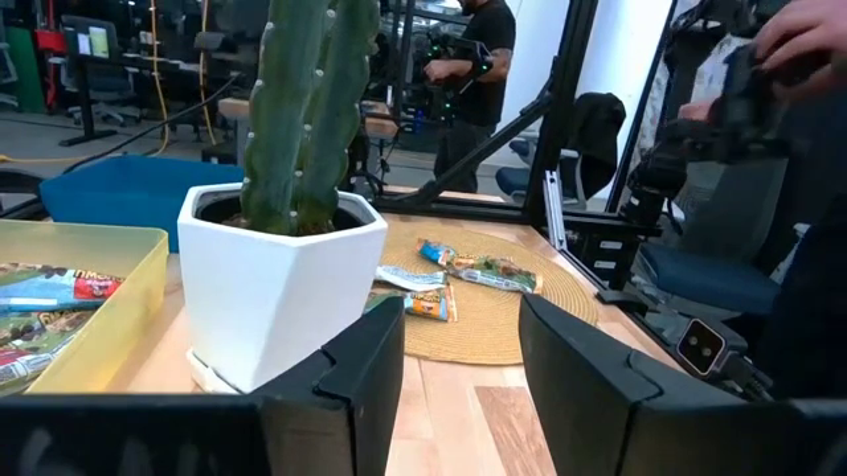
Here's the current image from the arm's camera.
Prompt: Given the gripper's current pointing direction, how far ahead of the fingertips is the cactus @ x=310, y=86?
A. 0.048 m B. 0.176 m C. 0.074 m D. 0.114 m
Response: B

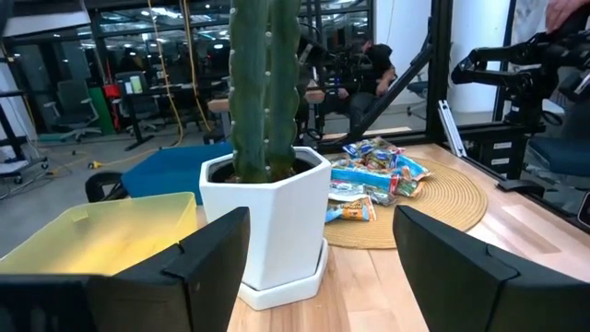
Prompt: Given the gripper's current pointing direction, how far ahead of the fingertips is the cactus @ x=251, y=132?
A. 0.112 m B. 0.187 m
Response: B

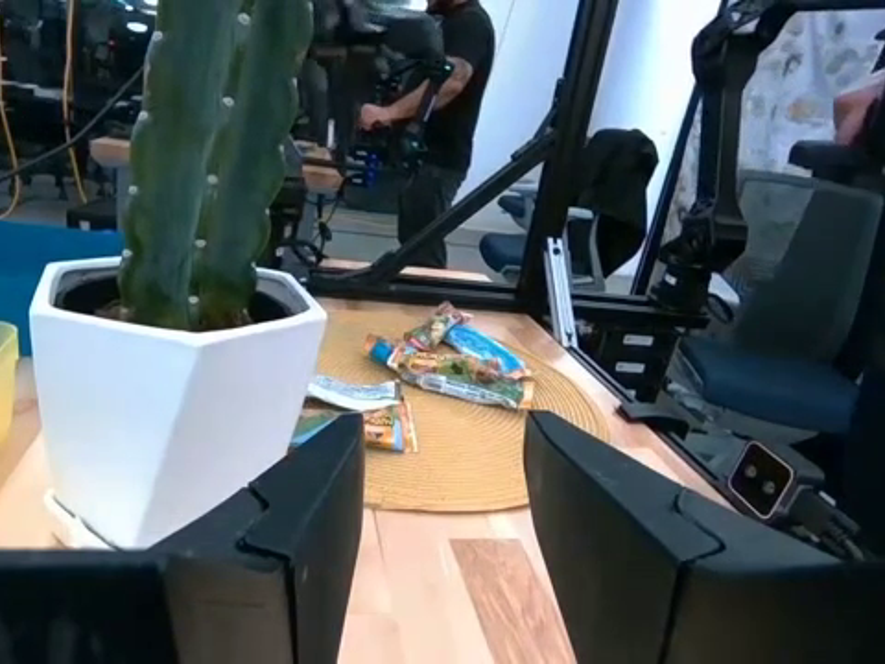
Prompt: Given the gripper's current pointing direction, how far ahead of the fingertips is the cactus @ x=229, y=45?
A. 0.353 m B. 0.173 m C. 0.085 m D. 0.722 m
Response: B

